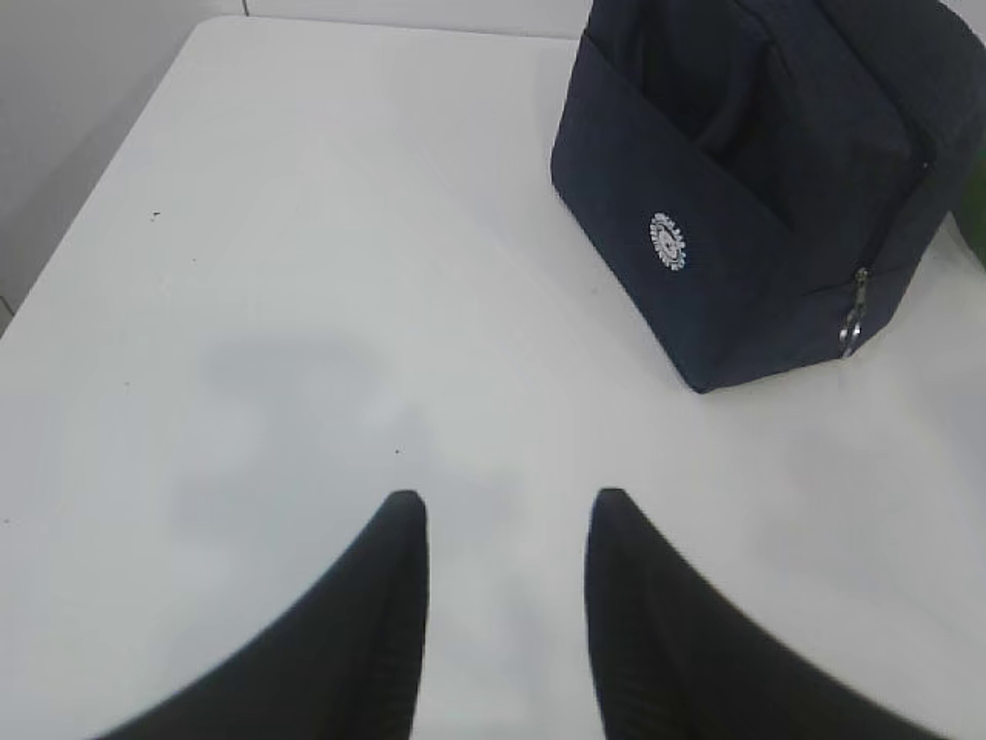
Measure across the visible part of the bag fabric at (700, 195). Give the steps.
True span ≈ 21.2 cm
Edge pixels: (561, 195), (957, 195)
Span in the image = 957 - 561 = 396 px
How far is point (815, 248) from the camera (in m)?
0.300
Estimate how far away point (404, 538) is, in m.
0.100
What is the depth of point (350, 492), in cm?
31.6
